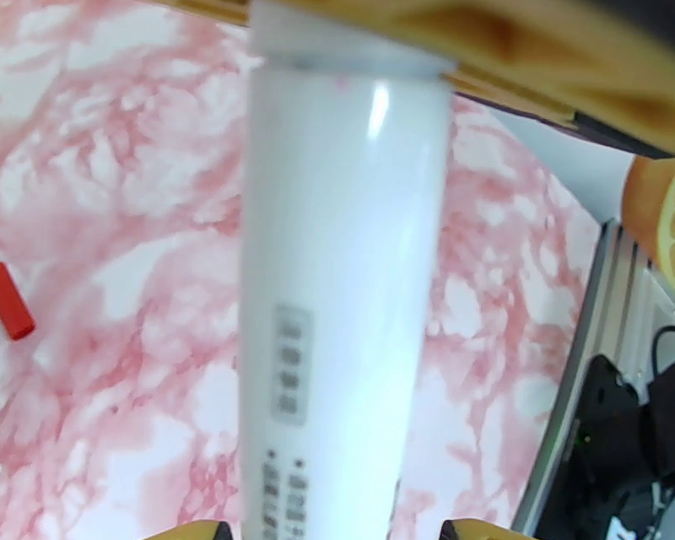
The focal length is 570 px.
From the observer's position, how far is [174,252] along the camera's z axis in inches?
12.37

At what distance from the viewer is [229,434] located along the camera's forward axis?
0.926ft

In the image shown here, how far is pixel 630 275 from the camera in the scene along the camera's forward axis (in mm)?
567

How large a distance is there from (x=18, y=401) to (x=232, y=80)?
272 millimetres

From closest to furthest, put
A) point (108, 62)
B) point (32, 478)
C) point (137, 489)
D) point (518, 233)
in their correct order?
1. point (32, 478)
2. point (137, 489)
3. point (108, 62)
4. point (518, 233)

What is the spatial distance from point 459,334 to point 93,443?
0.835 ft

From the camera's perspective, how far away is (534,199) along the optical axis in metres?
0.527

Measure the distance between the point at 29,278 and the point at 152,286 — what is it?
0.069m

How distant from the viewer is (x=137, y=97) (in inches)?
13.77

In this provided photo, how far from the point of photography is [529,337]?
431mm

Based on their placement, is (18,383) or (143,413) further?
(143,413)

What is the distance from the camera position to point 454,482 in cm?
33.5

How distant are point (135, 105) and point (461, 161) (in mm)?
284

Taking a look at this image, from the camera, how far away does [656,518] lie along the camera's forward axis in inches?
15.98

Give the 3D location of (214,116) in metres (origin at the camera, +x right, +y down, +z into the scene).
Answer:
(-0.084, -0.105, 0.376)

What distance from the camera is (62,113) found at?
12.43 inches

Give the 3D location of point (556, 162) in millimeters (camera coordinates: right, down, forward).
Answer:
(239, -117, 584)

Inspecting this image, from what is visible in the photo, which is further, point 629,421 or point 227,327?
point 629,421

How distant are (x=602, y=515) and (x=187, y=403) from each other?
0.317m

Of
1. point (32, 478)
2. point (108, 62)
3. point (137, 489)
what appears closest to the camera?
point (32, 478)

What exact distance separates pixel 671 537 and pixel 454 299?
0.323 metres

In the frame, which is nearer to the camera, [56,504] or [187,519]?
[56,504]

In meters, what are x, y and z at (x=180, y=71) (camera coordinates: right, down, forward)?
(-0.112, -0.141, 0.379)
